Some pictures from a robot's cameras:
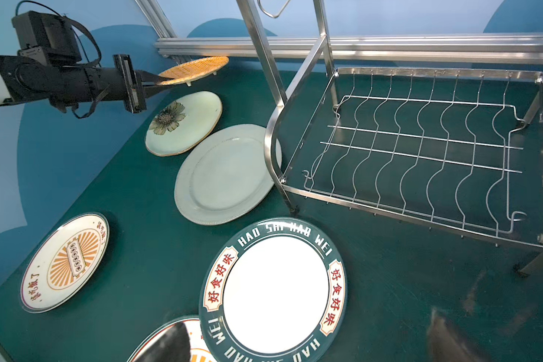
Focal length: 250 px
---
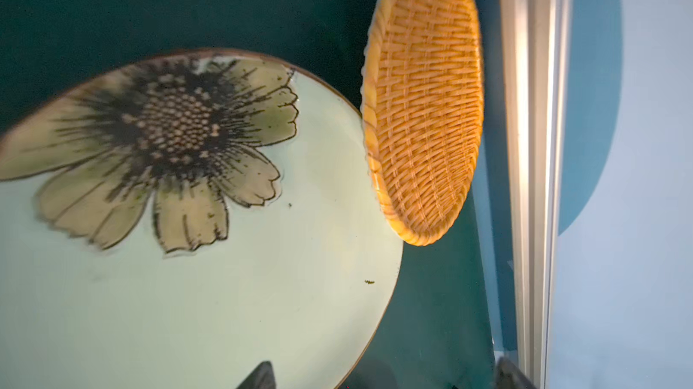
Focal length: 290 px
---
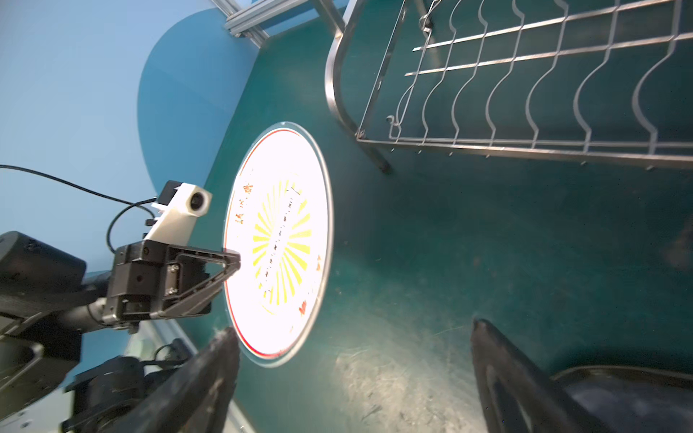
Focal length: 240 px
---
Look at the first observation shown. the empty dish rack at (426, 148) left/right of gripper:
Right.
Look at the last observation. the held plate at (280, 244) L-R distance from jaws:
0.060 metres to the left.
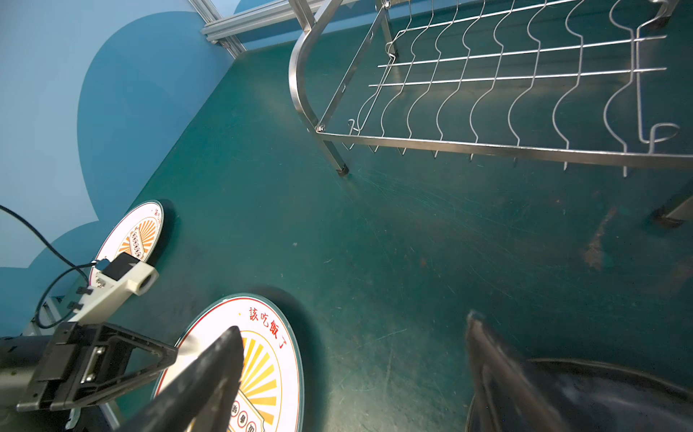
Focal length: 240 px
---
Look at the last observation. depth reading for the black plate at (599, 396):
0.160 metres.
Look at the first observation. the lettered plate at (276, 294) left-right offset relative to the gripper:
0.034 metres to the left.
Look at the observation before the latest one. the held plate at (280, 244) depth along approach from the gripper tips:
0.120 metres.
